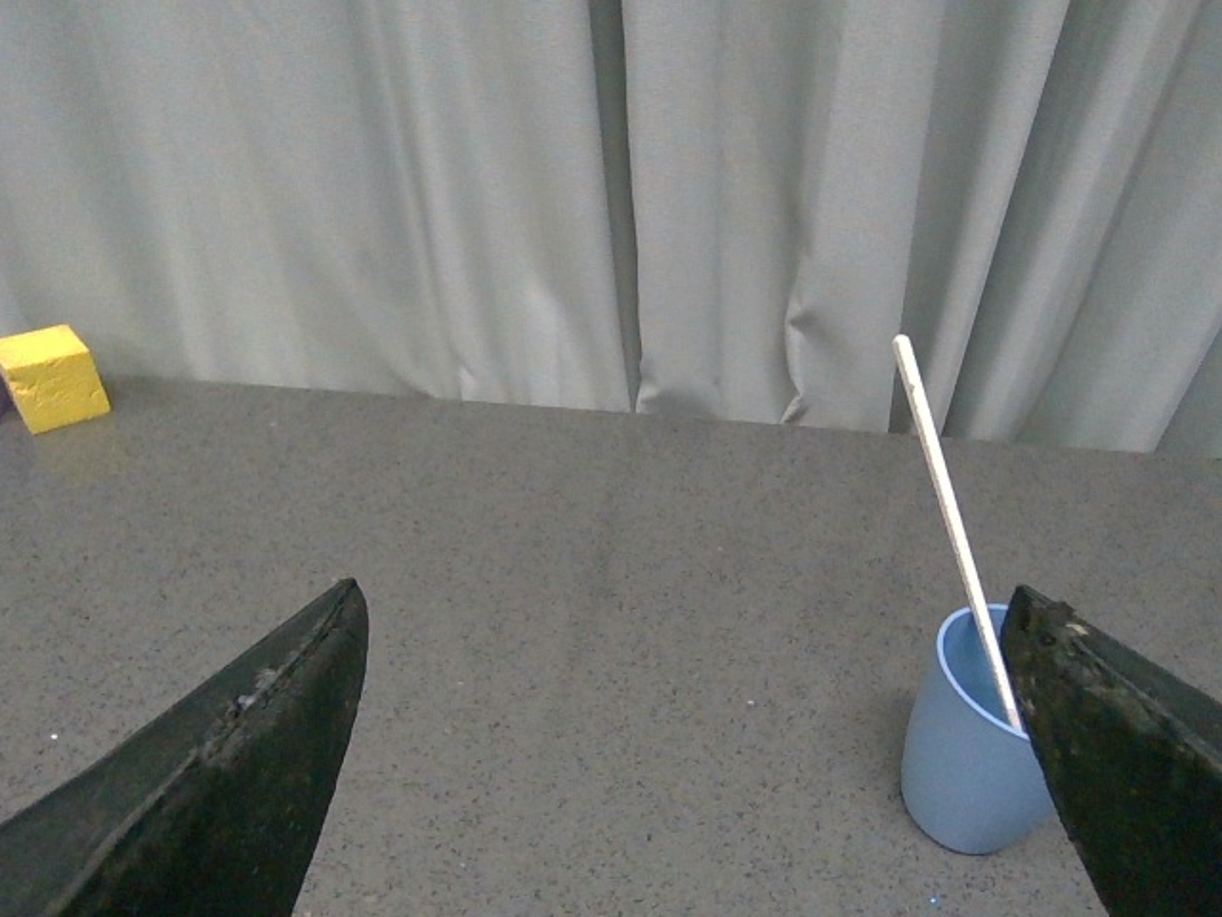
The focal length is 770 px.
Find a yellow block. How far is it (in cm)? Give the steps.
Pixel: (52, 375)
Endpoints: (34, 331), (69, 424)
Size in pixels = sqrt((69 - 34)^2 + (424 - 331)^2) = 99 px
Physical size: about 8.0 cm
Distance = focal length * physical size / size in pixels = 770 * 8.0 / 99 = 62.2 cm
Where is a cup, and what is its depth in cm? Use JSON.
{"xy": [965, 755], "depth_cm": 32.4}
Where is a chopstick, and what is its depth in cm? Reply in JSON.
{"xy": [949, 505], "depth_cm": 32.1}
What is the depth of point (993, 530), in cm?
59.5
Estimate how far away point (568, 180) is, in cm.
58.0
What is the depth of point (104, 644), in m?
0.44
